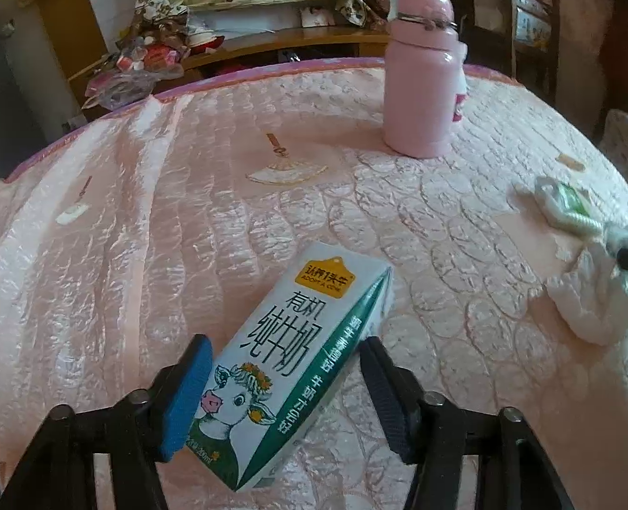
### how about the pink quilted table @ (149,247), is it farther than 30 centimetres from the camera
(Y/N)
N

### how about the surface at (234,444), is it farther than 5 centimetres from the camera
(Y/N)
Y

### how about the surface at (103,63), is it farther than 170 centimetres from the camera
(Y/N)
N

### how about the surface at (72,97), is it farther than 80 centimetres from the camera
(Y/N)
Y

### how about the surface at (223,49), is it farther than 80 centimetres from the camera
(Y/N)
Y

### how about the surface at (39,293), is it farther than 46 centimetres from the camera
(Y/N)
N

### Depth reading at the surface at (359,490)?
Approximately 10.2 centimetres

### If I'm looking through this camera, how far away is the surface at (400,61)?
Approximately 19.3 centimetres

